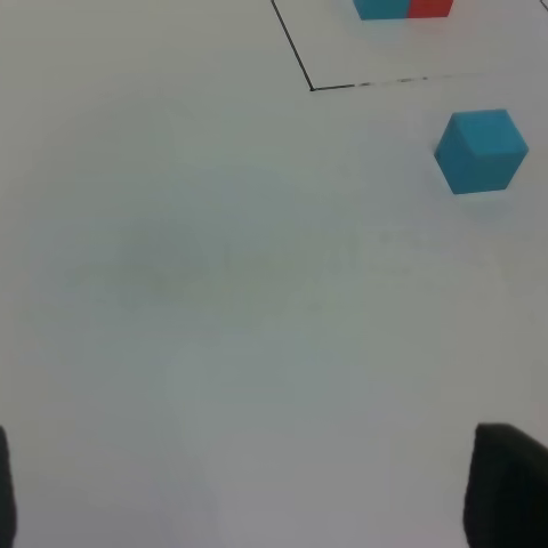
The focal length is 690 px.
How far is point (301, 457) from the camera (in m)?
0.351
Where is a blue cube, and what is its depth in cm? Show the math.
Pixel: (480, 150)
Opposite edges: (435, 155), (527, 147)
Span in pixels = sqrt((527 - 435)^2 + (155 - 147)^2) = 92 px
Actual span: about 5.9 cm
Depth = focal length * actual span / span in pixels = 690 * 5.9 / 92 = 44.3 cm
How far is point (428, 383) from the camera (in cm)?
38.4
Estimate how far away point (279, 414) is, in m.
0.363
